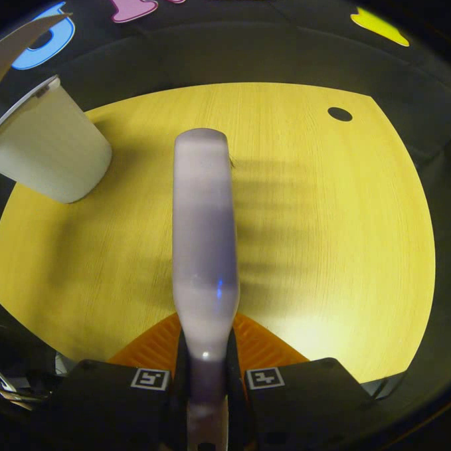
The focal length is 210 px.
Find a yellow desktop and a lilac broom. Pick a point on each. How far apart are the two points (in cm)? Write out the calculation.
Yellow desktop: pixel (327, 252), depth ≈ 18.9 cm
Lilac broom: pixel (204, 232), depth ≈ 10.3 cm
Offset in the image plane ≈ 12.9 cm
Depth offset = 18.9 - 10.3 = 8.6 cm
Distance = √(offset in the image plane² + depth offset²) = √(12.9² + 8.6²) = 15.5 cm
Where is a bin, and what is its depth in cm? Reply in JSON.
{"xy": [48, 149], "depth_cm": 18.3}
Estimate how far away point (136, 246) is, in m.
0.235
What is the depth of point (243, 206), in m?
0.225
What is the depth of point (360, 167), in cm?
19.5
